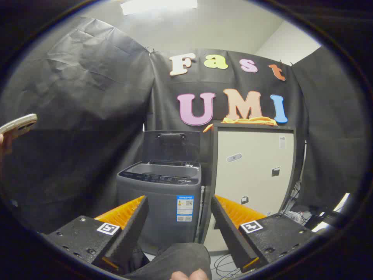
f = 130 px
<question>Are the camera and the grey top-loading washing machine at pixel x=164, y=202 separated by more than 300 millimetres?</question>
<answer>yep</answer>
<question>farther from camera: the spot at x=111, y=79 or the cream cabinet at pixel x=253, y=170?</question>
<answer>the spot at x=111, y=79</answer>
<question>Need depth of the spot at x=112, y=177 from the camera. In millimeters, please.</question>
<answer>623 millimetres</answer>
